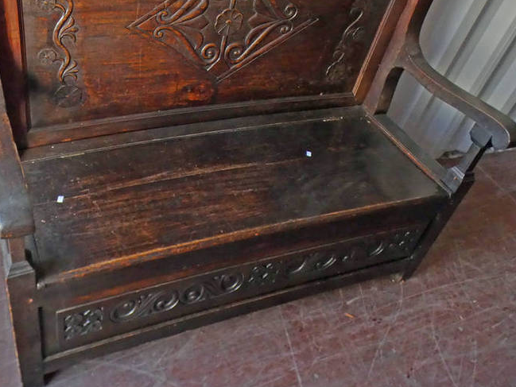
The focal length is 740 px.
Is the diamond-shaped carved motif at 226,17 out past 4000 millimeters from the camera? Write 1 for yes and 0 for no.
0
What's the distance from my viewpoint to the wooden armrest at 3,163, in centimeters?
143.3 centimeters
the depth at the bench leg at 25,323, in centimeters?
153.2 centimeters
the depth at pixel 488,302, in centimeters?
211.4 centimeters
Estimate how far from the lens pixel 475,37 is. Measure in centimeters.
239.0 centimeters
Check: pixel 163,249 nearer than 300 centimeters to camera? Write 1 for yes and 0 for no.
1
